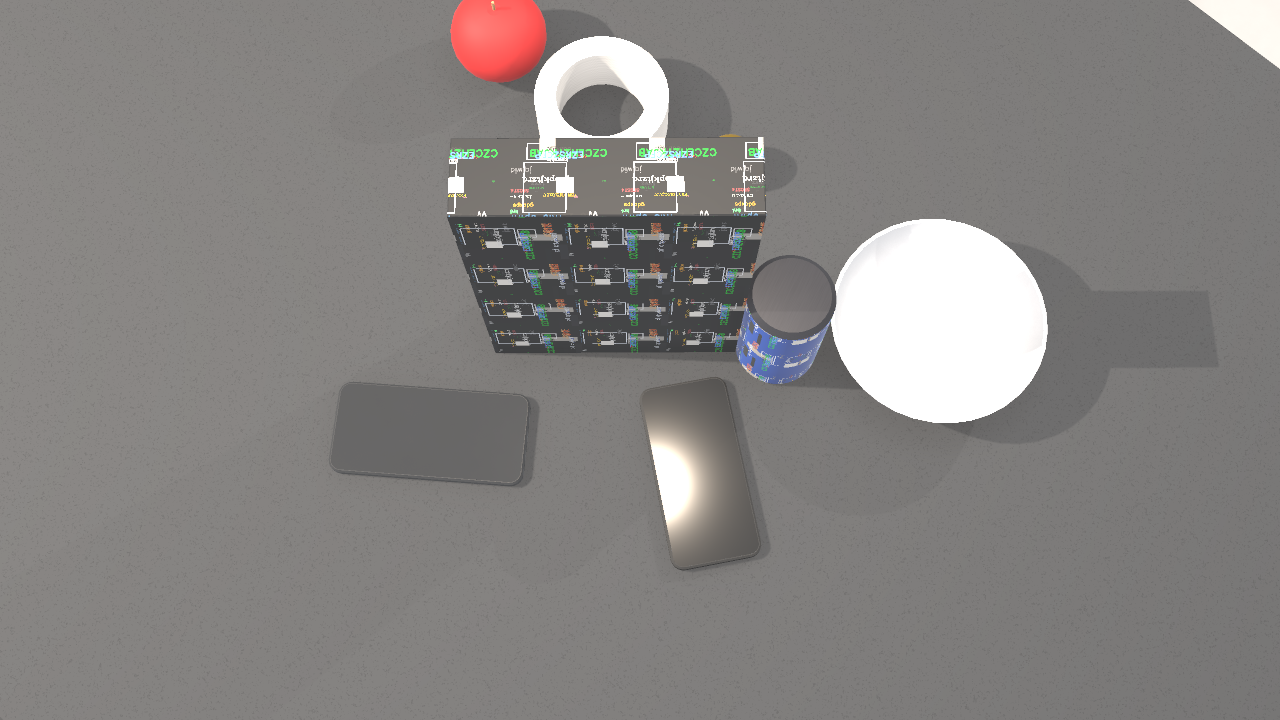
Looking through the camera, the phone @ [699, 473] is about 1002 millimeters away.
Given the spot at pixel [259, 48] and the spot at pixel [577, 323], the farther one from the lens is the spot at pixel [259, 48].
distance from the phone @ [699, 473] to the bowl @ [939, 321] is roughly 237 millimeters
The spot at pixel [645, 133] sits 1048 millimeters from the camera.
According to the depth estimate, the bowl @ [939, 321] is 1045 millimeters from the camera.
